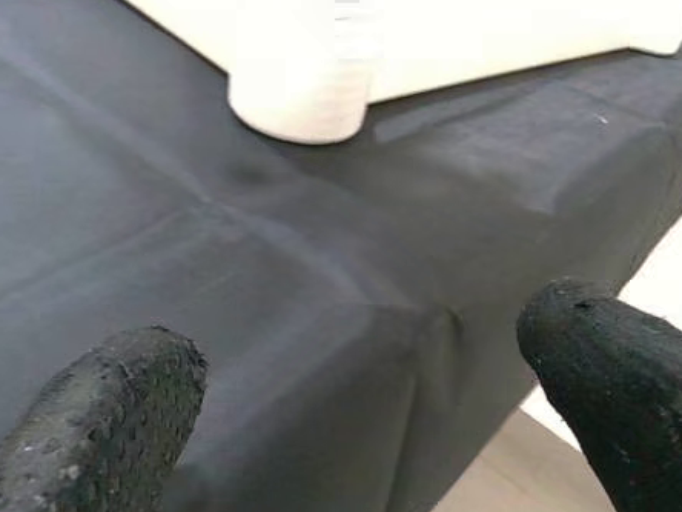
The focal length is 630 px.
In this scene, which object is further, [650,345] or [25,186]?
[25,186]

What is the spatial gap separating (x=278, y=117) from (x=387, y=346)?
4.22 inches

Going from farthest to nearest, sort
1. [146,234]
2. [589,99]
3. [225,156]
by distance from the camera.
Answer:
[589,99], [225,156], [146,234]

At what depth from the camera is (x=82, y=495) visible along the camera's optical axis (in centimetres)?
6.0

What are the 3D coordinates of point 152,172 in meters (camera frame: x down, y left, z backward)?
(-0.028, 0.063, -0.208)

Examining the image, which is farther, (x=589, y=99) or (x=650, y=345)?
(x=589, y=99)

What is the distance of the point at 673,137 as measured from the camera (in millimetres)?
335

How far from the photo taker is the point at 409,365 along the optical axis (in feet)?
0.574

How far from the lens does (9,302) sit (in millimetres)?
152

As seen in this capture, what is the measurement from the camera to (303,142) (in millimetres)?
242

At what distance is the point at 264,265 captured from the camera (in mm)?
183

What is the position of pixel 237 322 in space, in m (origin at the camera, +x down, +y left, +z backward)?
(0.017, 0.027, -0.163)

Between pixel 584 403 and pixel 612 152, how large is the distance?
247mm

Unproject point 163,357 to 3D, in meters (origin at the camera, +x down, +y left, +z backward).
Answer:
(0.014, 0.024, -0.084)

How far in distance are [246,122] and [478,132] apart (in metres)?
0.106

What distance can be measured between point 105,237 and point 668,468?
0.154m

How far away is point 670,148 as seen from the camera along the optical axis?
329 millimetres

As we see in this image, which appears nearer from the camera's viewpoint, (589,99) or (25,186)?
(25,186)

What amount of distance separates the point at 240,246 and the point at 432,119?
134 millimetres

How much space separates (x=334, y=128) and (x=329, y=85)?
18mm

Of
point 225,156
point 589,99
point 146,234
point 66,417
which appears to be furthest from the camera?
point 589,99

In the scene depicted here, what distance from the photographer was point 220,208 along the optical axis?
0.200 meters

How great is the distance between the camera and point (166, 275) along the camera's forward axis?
0.560ft
